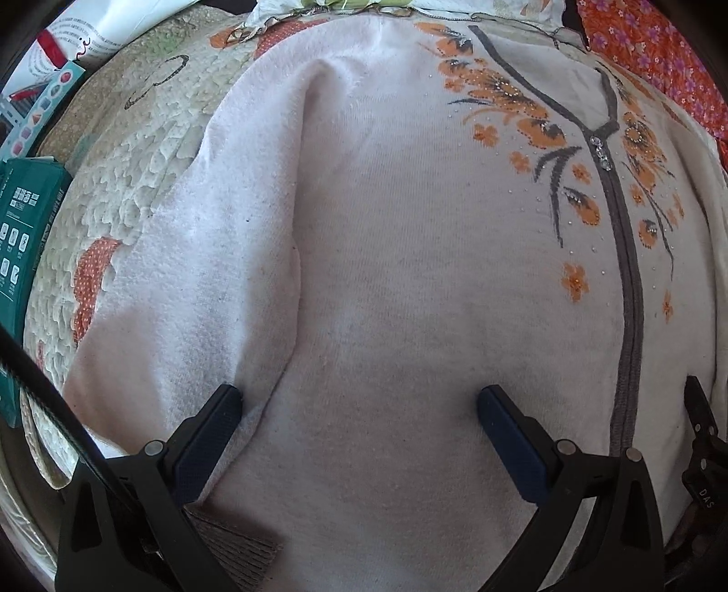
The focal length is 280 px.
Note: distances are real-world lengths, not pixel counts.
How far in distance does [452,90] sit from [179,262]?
206mm

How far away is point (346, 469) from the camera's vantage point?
0.325 ft

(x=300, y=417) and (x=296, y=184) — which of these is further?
(x=296, y=184)

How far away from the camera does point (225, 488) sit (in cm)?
10.0

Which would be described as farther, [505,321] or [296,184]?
[296,184]

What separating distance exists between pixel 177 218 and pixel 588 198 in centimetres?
24.5

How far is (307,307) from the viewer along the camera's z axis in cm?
11.8

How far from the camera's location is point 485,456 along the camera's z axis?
3.73 inches

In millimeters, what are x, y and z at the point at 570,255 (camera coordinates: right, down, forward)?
(105, -25, 110)

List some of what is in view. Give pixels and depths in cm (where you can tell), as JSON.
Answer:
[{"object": "pale pink cardigan", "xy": [410, 273], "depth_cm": 11.9}, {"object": "grey ribbed cuff", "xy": [237, 547]}, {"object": "green box", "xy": [23, 219]}]

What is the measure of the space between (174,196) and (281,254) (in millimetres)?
114

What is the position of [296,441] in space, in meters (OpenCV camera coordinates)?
(-0.026, 0.056, 0.103)

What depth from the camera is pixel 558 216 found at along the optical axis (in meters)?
0.114

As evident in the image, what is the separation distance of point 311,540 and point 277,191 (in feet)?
0.514

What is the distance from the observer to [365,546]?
0.090 meters

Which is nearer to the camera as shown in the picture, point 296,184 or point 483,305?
point 483,305

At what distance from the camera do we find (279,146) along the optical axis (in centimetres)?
11.6

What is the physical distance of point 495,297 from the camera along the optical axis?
4.32 inches
